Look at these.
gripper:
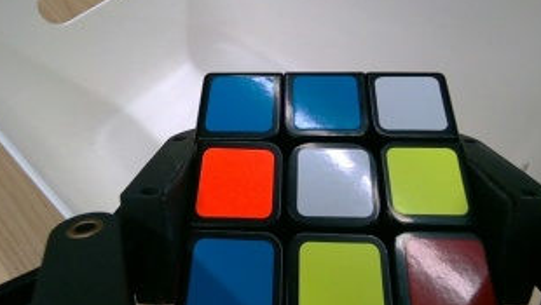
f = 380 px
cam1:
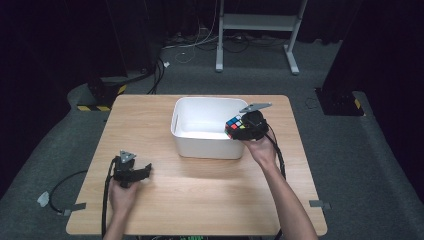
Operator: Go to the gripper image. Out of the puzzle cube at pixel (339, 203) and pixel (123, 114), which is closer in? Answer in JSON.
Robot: {"estimate": "puzzle cube at pixel (339, 203)"}
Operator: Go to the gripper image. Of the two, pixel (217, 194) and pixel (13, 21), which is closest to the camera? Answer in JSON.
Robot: {"estimate": "pixel (217, 194)"}
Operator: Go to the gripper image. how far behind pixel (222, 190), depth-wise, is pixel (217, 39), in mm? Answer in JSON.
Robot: {"estimate_mm": 247}
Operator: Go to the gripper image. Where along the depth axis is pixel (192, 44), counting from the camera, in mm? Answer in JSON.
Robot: {"estimate_mm": 320}
